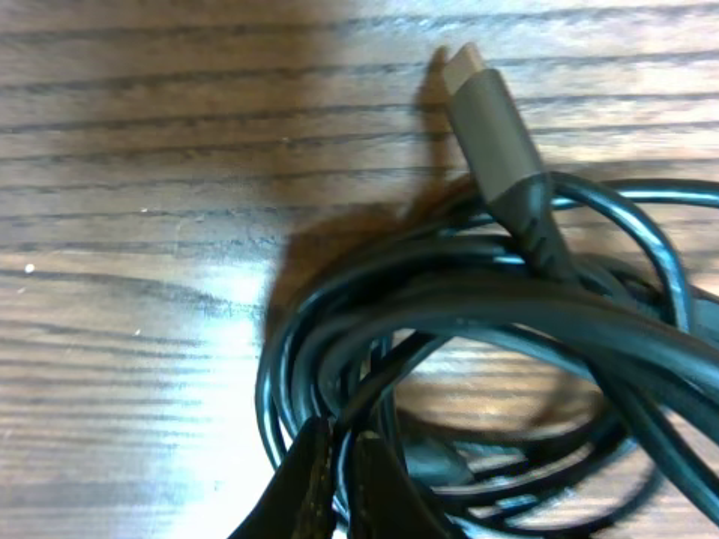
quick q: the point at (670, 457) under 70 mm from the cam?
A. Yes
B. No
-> B
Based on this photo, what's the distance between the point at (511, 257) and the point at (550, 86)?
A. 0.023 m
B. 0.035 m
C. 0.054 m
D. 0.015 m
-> B
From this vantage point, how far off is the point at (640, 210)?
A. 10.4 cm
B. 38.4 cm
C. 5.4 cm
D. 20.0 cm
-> A
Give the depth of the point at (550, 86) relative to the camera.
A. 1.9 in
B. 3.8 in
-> B
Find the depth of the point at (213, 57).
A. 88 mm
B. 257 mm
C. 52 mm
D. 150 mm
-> A
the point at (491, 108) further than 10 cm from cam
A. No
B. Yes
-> A
